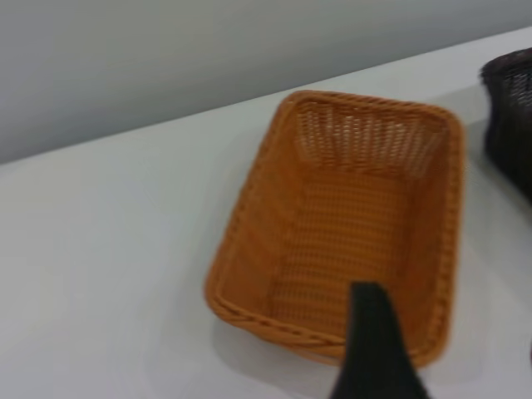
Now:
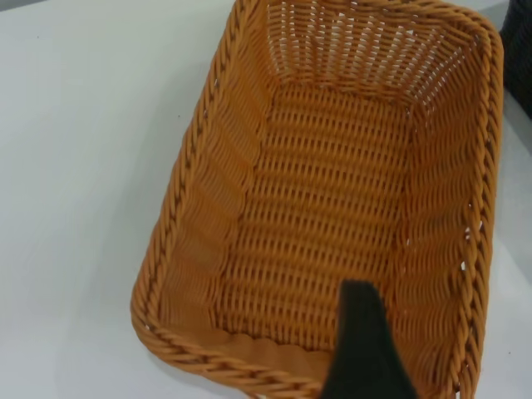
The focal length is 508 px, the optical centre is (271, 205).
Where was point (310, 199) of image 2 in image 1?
[336, 244]
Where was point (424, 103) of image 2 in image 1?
[419, 176]
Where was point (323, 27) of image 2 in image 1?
[338, 126]
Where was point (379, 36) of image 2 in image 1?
[378, 129]
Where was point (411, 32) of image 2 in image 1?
[399, 125]
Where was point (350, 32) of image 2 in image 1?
[357, 129]
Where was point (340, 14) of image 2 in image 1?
[348, 117]
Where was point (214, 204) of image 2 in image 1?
[262, 241]
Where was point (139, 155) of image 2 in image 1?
[211, 222]
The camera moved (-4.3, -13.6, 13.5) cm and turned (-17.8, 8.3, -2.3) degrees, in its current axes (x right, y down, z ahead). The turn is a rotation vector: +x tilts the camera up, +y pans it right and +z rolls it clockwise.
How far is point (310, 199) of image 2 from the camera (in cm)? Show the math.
Match in image 1: (336, 244)
Lens distortion: small
Corrected for the turn = (336, 244) rotated by (17.8, -8.3, 2.3) degrees = (264, 85)
Shift in y = 85 − 199 = -114 px
Pixels from centre = 85 − 205 = -120 px
Depth = (focal length × move down − pixels from centre × move ahead) ÷ shift = (508 × (-13.6) − (-120) × 13.5) ÷ (-114) = (-6908.8 − (-1620)) ÷ (-114) = -5288.8 ÷ (-114) = 46.4 cm
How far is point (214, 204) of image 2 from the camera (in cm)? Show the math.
Match in image 1: (262, 241)
Lens distortion: small
Corrected for the turn = (262, 241) rotated by (17.8, -8.3, 2.3) degrees = (188, 78)
Shift in y = 78 − 204 = -126 px
Pixels from centre = 78 − 205 = -127 px
Depth = (focal length × move down − pixels from centre × move ahead) ÷ shift = (508 × (-13.6) − (-127) × 13.5) ÷ (-126) = (-6908.8 − (-1714.5)) ÷ (-126) = -5194.3 ÷ (-126) = 41.2 cm
